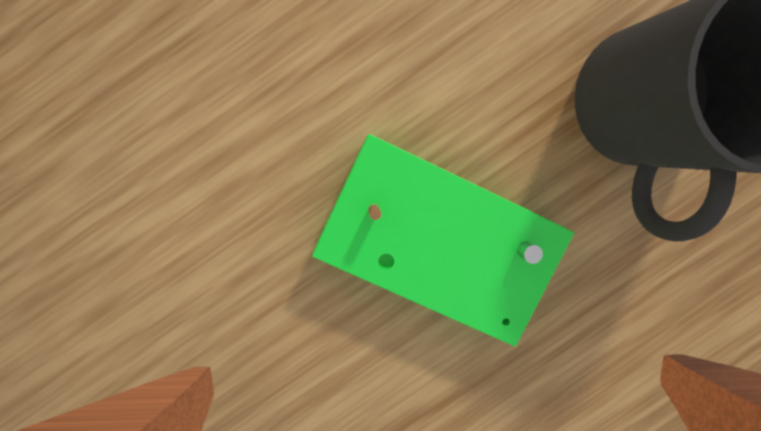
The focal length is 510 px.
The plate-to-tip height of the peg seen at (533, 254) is 12 millimetres.
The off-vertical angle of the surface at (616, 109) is 0 degrees.
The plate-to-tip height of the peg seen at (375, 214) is 19 millimetres.
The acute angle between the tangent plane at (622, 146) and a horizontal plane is 90 degrees.
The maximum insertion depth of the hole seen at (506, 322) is 6 millimetres.
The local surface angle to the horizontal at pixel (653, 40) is 90 degrees.
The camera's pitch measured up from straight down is 8 degrees.
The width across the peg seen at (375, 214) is 6 millimetres.
